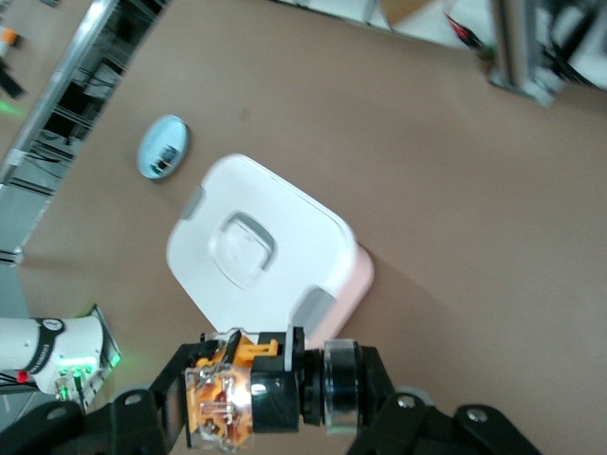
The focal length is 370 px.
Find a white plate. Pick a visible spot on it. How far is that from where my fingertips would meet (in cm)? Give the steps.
Where the fingertips would meet: at (281, 362), depth ≈ 16.4 cm
White plate: at (167, 136), depth ≈ 100.1 cm
Ahead = object depth - fingertip depth = 100.1 - 16.4 = 83.7 cm
Right of the fingertips ≈ -36.8 cm
Down from the fingertips ≈ -31.3 cm
Straight-line distance = sqrt(ahead^2 + right^2 + down^2) = sqrt(83.7^2 + (-36.8)^2 + (-31.3)^2) = 96.6 cm
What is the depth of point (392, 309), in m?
0.566
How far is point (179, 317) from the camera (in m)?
0.805
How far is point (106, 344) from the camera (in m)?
0.918
